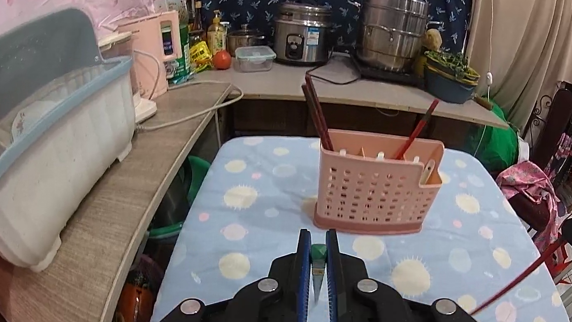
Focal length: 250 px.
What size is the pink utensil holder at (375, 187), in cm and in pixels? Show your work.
Real span ~ 15.9 cm
Edge pixels: (374, 234), (384, 134)
Apparent span = sqrt((384 - 374)**2 + (234 - 134)**2) = 100 px
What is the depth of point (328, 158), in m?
0.323
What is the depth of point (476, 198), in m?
0.483
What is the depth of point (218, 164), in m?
0.512
